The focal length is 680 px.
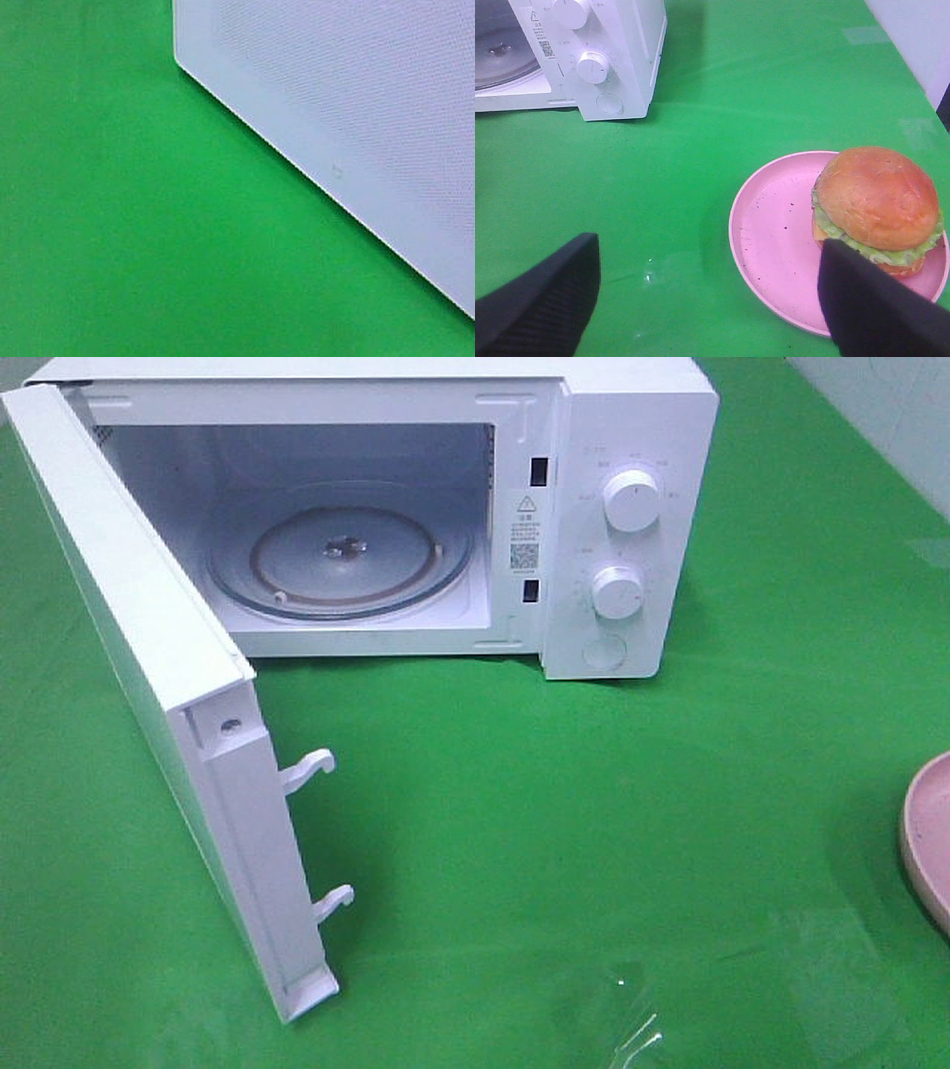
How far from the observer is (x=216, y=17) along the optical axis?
46.1 centimetres

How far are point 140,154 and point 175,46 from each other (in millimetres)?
95

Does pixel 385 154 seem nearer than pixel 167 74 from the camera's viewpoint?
Yes

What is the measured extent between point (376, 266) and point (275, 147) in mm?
109

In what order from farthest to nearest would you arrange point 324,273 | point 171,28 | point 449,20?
1. point 171,28
2. point 324,273
3. point 449,20

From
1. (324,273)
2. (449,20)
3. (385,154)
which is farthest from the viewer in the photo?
(324,273)

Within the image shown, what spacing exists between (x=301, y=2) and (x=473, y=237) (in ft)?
0.51

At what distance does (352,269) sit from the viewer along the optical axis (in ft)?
1.43

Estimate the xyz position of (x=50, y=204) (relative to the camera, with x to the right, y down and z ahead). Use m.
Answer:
(-0.126, 0.017, 0.459)

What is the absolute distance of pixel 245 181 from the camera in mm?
478

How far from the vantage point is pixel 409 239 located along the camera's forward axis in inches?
16.35

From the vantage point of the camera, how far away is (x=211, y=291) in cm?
42.2

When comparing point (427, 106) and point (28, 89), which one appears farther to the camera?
point (28, 89)

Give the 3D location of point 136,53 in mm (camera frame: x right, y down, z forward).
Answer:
(-84, -104, 561)

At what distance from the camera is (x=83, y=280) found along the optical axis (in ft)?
1.39

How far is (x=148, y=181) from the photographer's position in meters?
0.47

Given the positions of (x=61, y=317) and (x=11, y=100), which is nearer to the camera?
(x=61, y=317)

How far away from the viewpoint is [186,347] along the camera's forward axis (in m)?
0.40

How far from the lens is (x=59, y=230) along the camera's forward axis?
0.45 meters

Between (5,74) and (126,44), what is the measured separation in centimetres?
10.1

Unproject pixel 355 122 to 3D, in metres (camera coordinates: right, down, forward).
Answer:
(0.068, -0.032, 0.395)

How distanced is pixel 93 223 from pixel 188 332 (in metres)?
0.10

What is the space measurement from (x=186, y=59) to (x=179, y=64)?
0.01m
